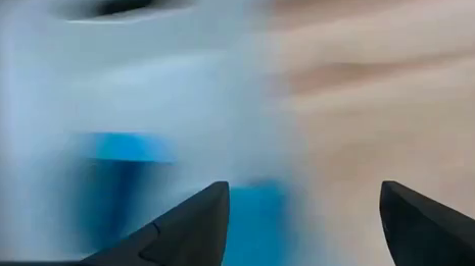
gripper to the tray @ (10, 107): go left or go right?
left

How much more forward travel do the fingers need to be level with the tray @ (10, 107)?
0.123 metres

